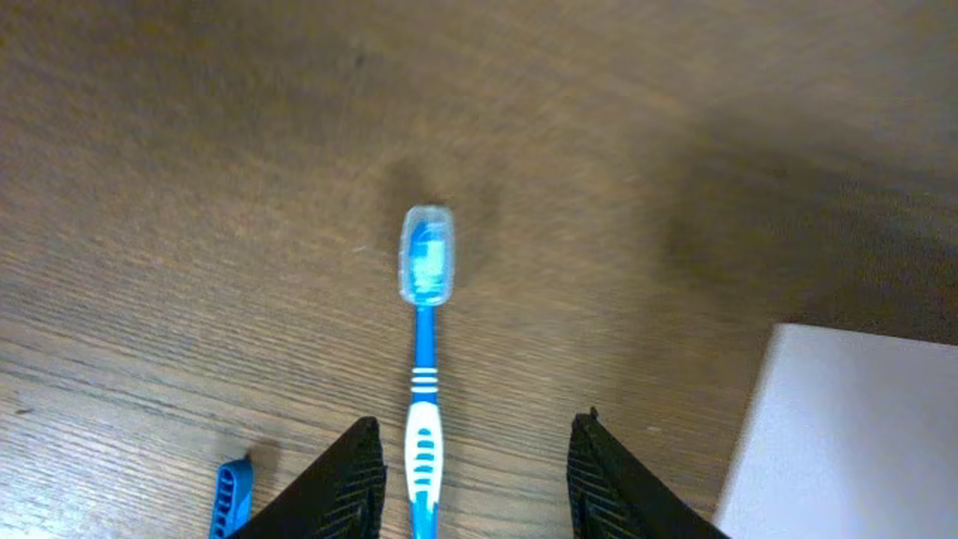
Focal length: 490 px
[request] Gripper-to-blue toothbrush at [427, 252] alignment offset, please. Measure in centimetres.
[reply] left 1.8 / up 0.2
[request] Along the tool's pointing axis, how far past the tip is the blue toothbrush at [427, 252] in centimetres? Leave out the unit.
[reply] 8.6
